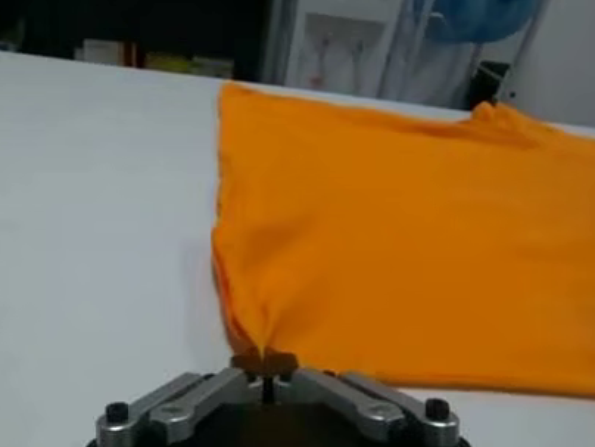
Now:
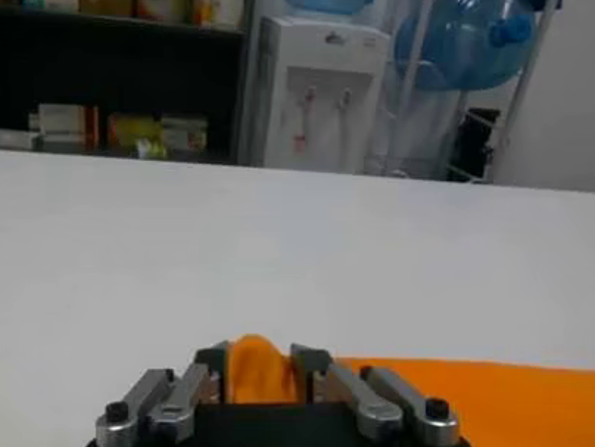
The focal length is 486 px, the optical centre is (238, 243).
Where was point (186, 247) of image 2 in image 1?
[201, 119]
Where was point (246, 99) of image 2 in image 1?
[270, 43]
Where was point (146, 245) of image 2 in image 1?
[177, 116]
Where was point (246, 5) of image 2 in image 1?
out of view
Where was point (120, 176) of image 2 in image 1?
[160, 80]
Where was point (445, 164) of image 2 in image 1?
hidden
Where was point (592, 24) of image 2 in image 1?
out of view
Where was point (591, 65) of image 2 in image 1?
out of view
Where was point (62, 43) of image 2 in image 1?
out of view
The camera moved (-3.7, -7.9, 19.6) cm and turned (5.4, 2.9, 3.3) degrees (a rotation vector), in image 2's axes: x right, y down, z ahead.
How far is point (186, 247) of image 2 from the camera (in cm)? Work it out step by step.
Same point in image 1: (201, 119)
Lens distortion: small
With the camera's turn undone = (201, 119) rotated by (-5.4, -2.9, -3.3) degrees = (171, 169)
Shift in y = 169 - 247 = -78 px
Pixels from centre = 169 - 243 = -74 px
Depth = (focal length * move down - pixels from centre * move ahead) / shift = (486 * (-7.9) - (-74) * 19.6) / (-78) = (-3839.4 - (-1450.4)) / (-78) = -2389 / (-78) = 30.6 cm
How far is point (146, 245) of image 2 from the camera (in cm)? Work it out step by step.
Same point in image 1: (177, 116)
Lens distortion: small
With the camera's turn undone = (177, 116) rotated by (-5.4, -2.9, -3.3) degrees = (147, 167)
Shift in y = 167 - 245 = -78 px
Pixels from centre = 167 - 243 = -76 px
Depth = (focal length * move down - pixels from centre * move ahead) / shift = (486 * (-7.9) - (-76) * 19.6) / (-78) = (-3839.4 - (-1489.6)) / (-78) = -2349.8 / (-78) = 30.1 cm
